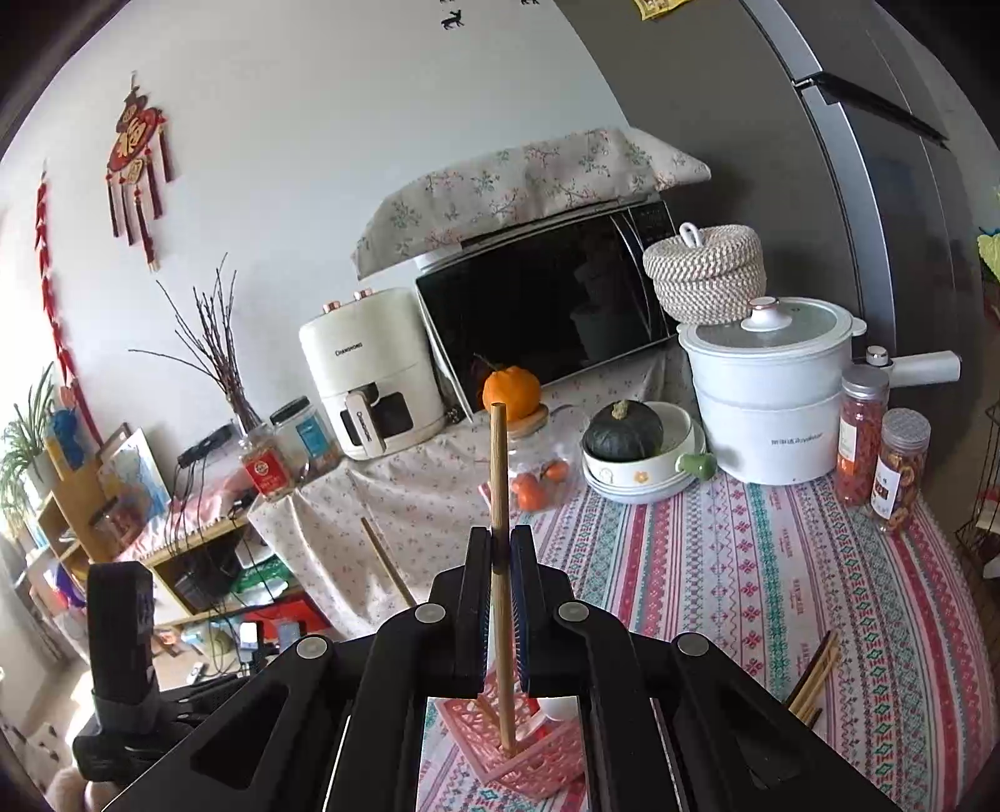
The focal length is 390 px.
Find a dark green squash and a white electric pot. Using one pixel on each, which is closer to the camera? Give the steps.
Dark green squash: at (626, 430), depth ≈ 44.8 cm
White electric pot: at (765, 373), depth ≈ 31.2 cm
Compare the depths: 31.2 < 44.8
Closer to the camera: white electric pot
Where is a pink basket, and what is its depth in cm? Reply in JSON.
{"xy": [547, 762], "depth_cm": 17.5}
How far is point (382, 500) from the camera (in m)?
0.708
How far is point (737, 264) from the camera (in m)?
0.343
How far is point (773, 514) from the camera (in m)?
0.348
